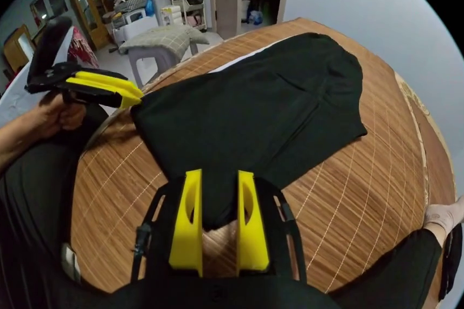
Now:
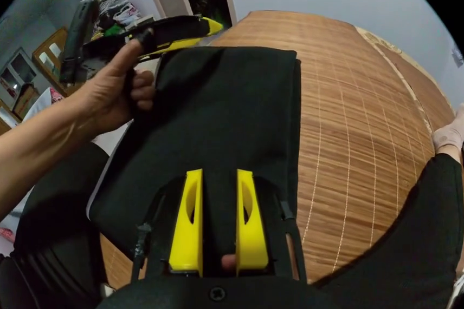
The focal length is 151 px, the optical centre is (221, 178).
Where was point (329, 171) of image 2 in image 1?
[315, 210]
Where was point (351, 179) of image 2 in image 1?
[333, 225]
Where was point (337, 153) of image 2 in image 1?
[330, 194]
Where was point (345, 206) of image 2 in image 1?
[316, 249]
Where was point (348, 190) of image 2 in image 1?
[325, 234]
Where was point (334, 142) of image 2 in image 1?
[330, 182]
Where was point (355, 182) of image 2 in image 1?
[335, 229]
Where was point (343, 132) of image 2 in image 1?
[344, 175]
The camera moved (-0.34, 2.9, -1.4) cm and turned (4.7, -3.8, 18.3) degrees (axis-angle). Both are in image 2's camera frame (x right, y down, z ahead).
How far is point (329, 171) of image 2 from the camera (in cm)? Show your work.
Same point in image 1: (315, 210)
Lens distortion: too large to triangulate
Depth: about 22.8 cm
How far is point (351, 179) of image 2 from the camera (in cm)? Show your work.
Same point in image 1: (333, 225)
Lens distortion: too large to triangulate
Depth: about 21.3 cm
